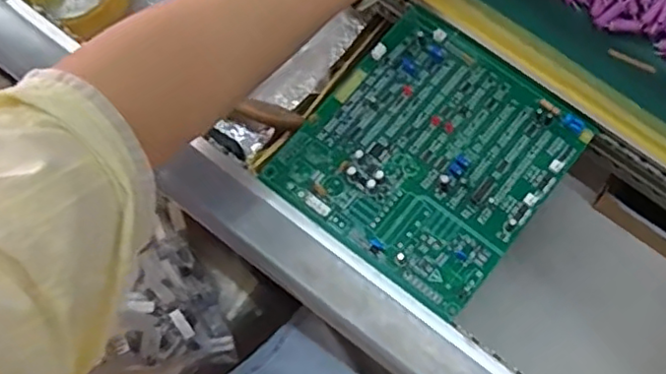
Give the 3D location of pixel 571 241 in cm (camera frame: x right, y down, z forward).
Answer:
(22.7, 5.1, 54.6)

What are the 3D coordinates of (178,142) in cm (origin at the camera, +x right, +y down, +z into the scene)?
(-9.4, -2.7, 42.2)

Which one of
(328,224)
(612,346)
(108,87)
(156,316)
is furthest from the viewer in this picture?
(156,316)

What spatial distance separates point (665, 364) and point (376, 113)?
1.126ft

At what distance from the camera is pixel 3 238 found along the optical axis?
11.70 inches

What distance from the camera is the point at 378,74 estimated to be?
1.581 feet

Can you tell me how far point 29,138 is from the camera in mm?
334

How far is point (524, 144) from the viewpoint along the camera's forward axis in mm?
446

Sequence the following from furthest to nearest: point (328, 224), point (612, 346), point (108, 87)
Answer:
1. point (612, 346)
2. point (328, 224)
3. point (108, 87)

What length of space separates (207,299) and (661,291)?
44.4cm

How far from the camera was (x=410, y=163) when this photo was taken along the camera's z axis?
1.489ft

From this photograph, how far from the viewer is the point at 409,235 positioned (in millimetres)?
435

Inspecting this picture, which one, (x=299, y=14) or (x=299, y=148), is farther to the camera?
(x=299, y=148)

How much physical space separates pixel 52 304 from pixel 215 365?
366mm

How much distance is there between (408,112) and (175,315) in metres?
0.304

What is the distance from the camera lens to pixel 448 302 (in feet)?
1.365

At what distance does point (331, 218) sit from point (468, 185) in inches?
4.04

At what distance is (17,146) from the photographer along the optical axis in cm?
33.0

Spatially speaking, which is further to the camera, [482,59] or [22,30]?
[22,30]

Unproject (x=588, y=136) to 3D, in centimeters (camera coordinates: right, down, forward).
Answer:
(19.4, -3.9, 44.0)

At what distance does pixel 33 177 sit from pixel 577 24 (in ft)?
1.259

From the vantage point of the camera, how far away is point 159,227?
0.626 meters

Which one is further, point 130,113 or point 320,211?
point 320,211
